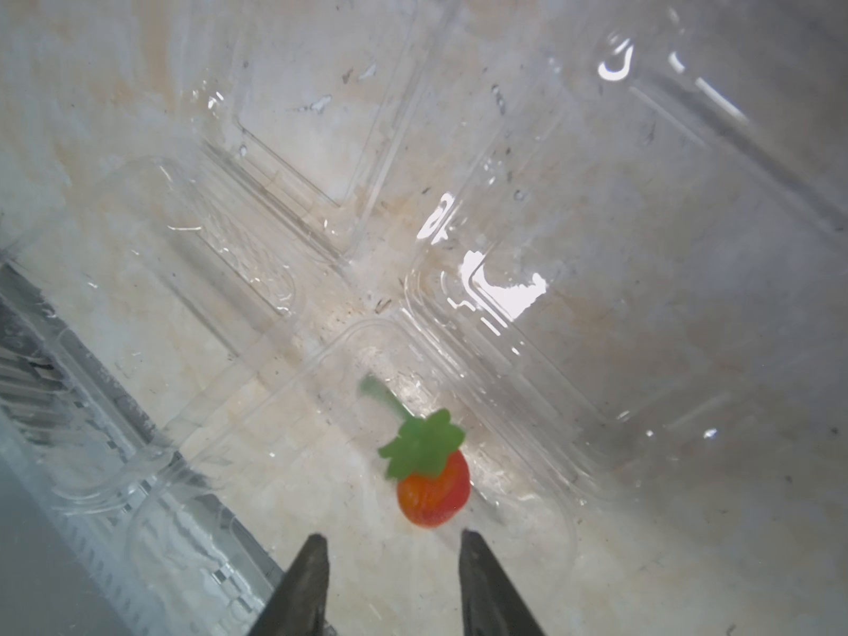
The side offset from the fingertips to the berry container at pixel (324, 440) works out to three centimetres to the left.
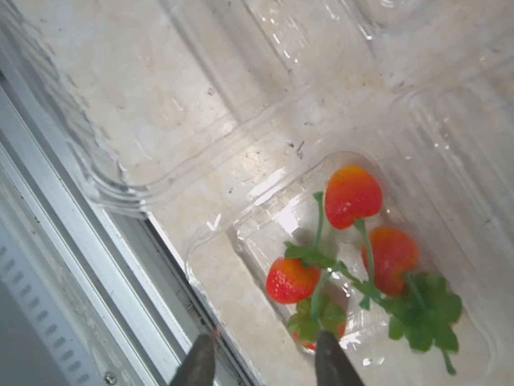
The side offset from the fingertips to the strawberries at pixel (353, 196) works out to three centimetres to the right.
